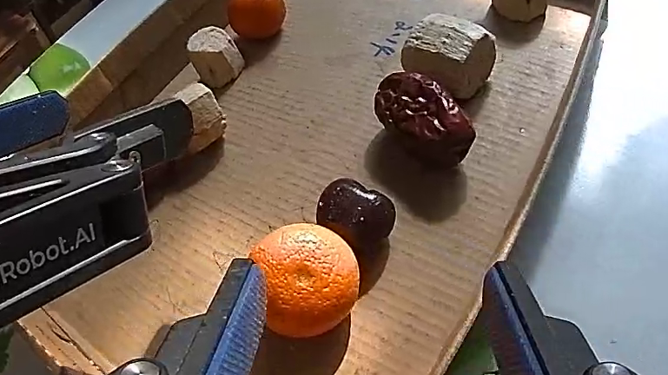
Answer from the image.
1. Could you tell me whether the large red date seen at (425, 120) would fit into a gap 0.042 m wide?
yes
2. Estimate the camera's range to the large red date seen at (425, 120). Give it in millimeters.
Around 193 mm.
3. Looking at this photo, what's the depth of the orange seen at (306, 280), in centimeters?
About 15.2 cm from the camera.
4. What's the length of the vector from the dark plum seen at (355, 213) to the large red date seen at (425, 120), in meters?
Somewhere around 0.044 m.
